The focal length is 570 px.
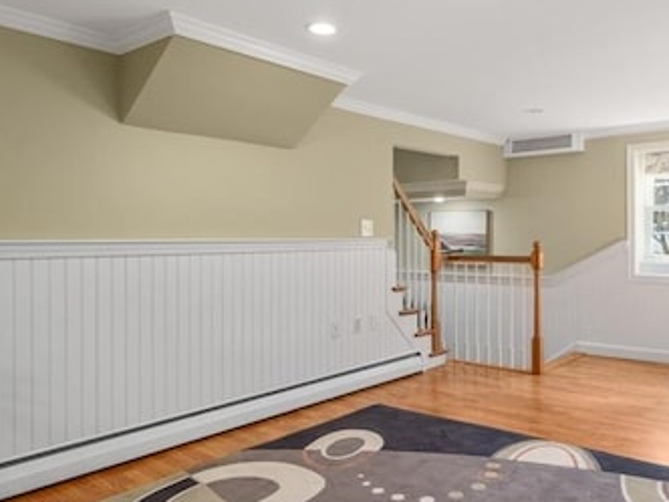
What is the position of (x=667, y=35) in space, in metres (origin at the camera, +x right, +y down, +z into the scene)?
(1.78, -1.16, 2.78)

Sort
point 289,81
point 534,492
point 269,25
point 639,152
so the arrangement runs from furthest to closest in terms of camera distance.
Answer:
point 639,152, point 289,81, point 269,25, point 534,492

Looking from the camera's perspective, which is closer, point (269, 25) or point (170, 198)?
point (269, 25)

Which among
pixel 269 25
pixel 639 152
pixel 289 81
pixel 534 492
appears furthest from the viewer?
pixel 639 152

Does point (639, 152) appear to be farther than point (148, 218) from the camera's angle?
Yes

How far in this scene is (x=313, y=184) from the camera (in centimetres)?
434

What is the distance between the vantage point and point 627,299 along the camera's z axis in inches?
207

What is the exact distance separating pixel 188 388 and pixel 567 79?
10.5 feet

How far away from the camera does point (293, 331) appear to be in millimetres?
4172

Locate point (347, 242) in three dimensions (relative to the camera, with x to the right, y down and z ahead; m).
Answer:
(0.13, -0.07, 4.53)

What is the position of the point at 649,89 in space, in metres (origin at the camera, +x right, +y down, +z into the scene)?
(2.33, -1.19, 3.86)

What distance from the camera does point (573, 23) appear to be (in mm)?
2712

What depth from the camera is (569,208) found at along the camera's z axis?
5766 millimetres

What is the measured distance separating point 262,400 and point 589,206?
3.81m

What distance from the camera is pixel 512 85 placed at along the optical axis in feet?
13.0

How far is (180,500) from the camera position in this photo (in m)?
2.78

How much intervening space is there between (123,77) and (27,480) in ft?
6.90

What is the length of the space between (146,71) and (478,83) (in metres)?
2.16

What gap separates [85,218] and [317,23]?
1612mm

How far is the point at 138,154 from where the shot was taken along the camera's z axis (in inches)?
138

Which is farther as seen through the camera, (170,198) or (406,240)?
(406,240)

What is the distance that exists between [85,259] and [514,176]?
459 centimetres

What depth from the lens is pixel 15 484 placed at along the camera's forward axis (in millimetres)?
3019
